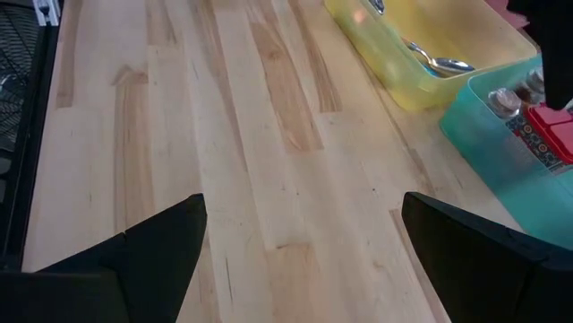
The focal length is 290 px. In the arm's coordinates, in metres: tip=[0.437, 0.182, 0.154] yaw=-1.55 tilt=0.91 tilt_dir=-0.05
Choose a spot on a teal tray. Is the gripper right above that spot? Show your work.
Teal tray: pixel (532, 191)
Going straight down, the gripper lands at: (280, 280)
Offset right in the image ≈ 0.261 m
Offset up in the image ≈ 0.088 m
Image right, in the arm's axes = (cos(yaw), sin(yaw)) = (cos(-1.55), sin(-1.55)) = (0.021, -1.000)
Image up, in the arm's axes = (-sin(yaw), cos(yaw)) = (1.000, 0.021)
Move = offset right · image right + offset up · image up = 0.261 · (0.021, -1.000) + 0.088 · (1.000, 0.021) = (0.093, -0.259) m
New position = tip + move = (0.437, 0.182) + (0.093, -0.259) = (0.530, -0.077) m
Length of the move = √(0.093² + (-0.259)²) = 0.275 m
Lined up (within 0.02 m)? 0.275 ≥ 0.02, so no
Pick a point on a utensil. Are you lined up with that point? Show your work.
Utensil: pixel (450, 66)
Going straight down, the gripper lands at: (280, 280)
Offset right in the image ≈ 0.231 m
Offset up in the image ≈ 0.274 m
Image right, in the arm's axes = (cos(yaw), sin(yaw)) = (cos(-1.55), sin(-1.55)) = (0.021, -1.000)
Image up, in the arm's axes = (-sin(yaw), cos(yaw)) = (1.000, 0.021)
Move = offset right · image right + offset up · image up = 0.231 · (0.021, -1.000) + 0.274 · (1.000, 0.021) = (0.279, -0.225) m
New position = tip + move = (0.437, 0.182) + (0.279, -0.225) = (0.716, -0.043) m
Length of the move = √(0.279² + (-0.225)²) = 0.358 m
Lined up (within 0.02 m)? 0.358 ≥ 0.02, so no
